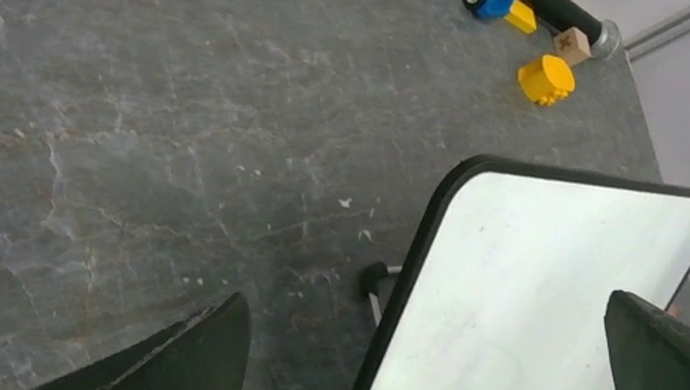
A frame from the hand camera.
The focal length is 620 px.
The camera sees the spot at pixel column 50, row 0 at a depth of 327 mm.
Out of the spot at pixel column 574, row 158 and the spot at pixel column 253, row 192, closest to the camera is the spot at pixel column 253, row 192.
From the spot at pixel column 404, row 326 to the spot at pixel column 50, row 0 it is 237 mm.
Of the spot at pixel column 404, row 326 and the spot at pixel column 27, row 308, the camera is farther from the spot at pixel column 27, row 308.
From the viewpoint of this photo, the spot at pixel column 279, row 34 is 420 mm away.
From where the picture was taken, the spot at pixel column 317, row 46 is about 442 mm away.
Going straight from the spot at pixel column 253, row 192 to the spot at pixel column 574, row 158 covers 419 mm.
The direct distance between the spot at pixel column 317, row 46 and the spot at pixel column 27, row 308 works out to 254 mm.
